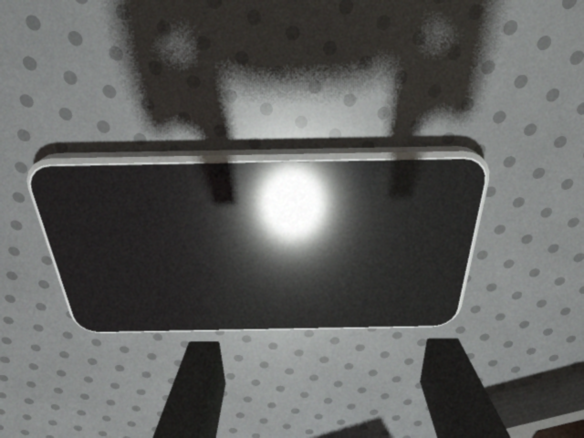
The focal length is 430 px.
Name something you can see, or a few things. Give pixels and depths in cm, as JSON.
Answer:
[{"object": "phone", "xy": [261, 236], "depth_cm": 14.7}]

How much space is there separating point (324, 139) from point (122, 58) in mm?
66

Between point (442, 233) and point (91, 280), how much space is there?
0.13 meters

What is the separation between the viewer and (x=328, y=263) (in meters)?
0.15

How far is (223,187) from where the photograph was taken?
0.14 meters

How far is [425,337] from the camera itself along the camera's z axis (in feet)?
0.59

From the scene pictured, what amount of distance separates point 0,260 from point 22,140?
0.05m

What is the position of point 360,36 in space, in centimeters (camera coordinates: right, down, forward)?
(2.0, -5.3, 12.5)

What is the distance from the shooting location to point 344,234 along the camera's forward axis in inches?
5.79

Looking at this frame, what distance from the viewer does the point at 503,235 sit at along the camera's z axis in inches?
6.21

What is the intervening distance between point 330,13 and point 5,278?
152 mm

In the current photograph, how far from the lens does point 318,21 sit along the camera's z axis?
0.12 metres

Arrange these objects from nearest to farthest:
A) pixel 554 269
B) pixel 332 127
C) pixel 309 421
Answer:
pixel 332 127 < pixel 554 269 < pixel 309 421

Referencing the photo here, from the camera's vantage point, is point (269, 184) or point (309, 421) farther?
point (309, 421)

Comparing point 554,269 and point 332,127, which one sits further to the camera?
point 554,269

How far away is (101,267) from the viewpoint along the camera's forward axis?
0.15 meters

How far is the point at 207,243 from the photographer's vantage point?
0.15 meters

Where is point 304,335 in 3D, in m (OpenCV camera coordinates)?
(0.005, 0.049, 0.180)
